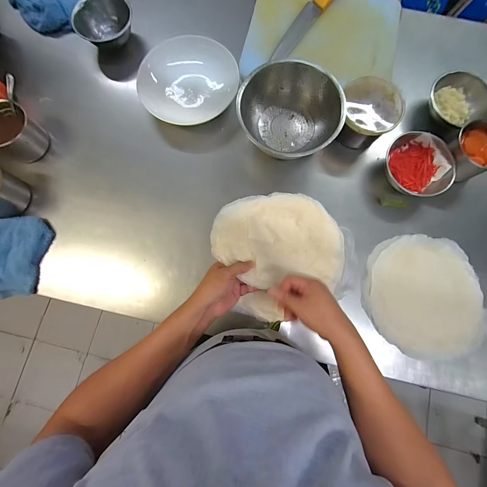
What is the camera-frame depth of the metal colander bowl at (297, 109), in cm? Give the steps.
Edges: (235, 108), (346, 108)
Physical span parallel to the image plane ~ 25.2 cm
Span in pixels = 346 - 235 = 111 px
Focal length ~ 250 px
Distance = focal length * physical span / span in pixels = 250 * 25.2 / 111 = 56.8 cm
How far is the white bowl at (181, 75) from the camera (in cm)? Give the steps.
Edges: (136, 80), (239, 80)
Physical span parallel to the image plane ~ 26.6 cm
Span in pixels = 239 - 136 = 103 px
Distance = focal length * physical span / span in pixels = 250 * 26.6 / 103 = 64.6 cm
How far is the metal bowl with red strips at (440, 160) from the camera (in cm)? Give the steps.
Edges: (385, 164), (455, 164)
Physical span parallel to the image plane ~ 16.9 cm
Span in pixels = 455 - 385 = 70 px
Distance = focal length * physical span / span in pixels = 250 * 16.9 / 70 = 60.4 cm
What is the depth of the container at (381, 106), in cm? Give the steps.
Edges: (363, 76), (363, 150)
Physical span parallel to the image plane ~ 17.7 cm
Span in pixels = 150 - 76 = 74 px
Distance = focal length * physical span / span in pixels = 250 * 17.7 / 74 = 59.8 cm
